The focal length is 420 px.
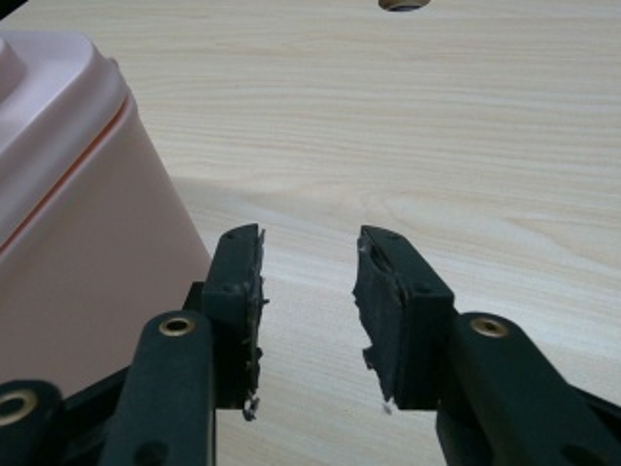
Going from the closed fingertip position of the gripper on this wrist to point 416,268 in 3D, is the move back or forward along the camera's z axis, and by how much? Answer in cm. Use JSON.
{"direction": "back", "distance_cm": 3.0}

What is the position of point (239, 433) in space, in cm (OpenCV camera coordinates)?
(-3.3, 9.3, 19.2)

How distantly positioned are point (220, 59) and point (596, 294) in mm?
348

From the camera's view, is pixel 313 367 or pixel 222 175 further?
pixel 222 175

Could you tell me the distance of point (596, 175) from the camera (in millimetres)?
257

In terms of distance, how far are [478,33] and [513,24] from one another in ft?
0.097

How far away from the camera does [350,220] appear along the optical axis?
26.0 cm

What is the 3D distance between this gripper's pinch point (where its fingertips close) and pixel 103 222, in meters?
0.072

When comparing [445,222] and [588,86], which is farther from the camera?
[588,86]

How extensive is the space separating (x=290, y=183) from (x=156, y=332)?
0.224m

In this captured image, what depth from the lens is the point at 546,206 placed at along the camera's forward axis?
0.248 m

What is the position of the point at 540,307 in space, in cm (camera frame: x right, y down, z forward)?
(11.0, 3.6, 21.3)

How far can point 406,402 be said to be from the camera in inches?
3.07

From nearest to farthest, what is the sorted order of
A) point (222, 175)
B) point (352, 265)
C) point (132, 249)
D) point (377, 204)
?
point (132, 249), point (352, 265), point (377, 204), point (222, 175)

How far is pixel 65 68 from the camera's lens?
0.405 feet

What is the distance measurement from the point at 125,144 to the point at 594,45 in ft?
1.152

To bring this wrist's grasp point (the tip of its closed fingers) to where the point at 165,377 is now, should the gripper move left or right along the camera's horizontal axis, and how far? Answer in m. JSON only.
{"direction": "left", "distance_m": 0.019}

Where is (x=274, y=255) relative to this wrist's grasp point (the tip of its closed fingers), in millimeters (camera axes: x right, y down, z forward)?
(-20, 7, 137)

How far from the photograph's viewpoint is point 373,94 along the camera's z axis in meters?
0.331

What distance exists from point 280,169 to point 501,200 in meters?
0.140

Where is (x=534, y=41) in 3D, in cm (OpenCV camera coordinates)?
(17.4, -15.0, 34.5)

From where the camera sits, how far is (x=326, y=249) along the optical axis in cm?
24.8

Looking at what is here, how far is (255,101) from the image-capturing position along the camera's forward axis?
0.347m

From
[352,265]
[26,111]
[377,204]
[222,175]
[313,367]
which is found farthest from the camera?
[222,175]

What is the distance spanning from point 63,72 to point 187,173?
0.182 meters

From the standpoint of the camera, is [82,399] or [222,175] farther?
[222,175]

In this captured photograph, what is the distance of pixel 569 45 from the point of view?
335 millimetres
